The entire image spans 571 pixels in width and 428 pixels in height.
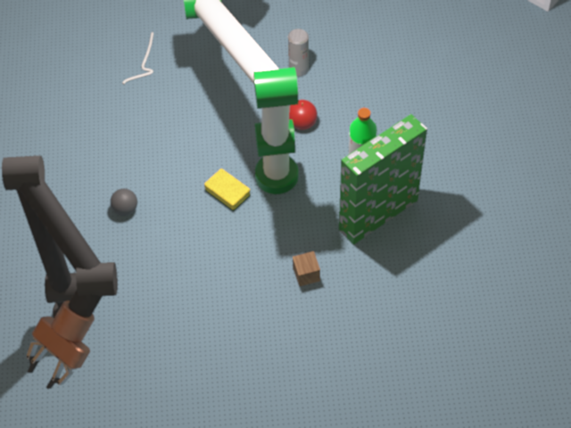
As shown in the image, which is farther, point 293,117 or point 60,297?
point 293,117

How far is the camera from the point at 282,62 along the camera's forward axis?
3.15 meters

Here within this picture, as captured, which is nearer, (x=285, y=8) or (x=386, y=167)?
(x=386, y=167)

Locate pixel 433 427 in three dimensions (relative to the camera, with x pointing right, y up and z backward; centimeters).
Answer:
(32.1, -46.4, -257.4)

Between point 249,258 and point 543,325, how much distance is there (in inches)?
27.63

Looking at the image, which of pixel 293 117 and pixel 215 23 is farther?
pixel 293 117

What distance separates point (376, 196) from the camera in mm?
2733

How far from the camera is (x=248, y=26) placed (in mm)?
3229

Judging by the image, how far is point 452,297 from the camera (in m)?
2.75

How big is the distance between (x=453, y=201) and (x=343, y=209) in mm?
308

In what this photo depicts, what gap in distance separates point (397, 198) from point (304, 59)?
0.50 meters

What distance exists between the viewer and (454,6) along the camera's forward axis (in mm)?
3255

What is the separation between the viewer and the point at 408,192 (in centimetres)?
282.9

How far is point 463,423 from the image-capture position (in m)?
2.58

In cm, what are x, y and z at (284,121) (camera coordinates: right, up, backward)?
(-0.3, 20.7, -265.6)

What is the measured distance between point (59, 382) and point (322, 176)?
3.105 ft

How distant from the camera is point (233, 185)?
2.90m

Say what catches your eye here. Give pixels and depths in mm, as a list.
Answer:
- box (381, 178): 2684 mm
- can (298, 51): 3040 mm
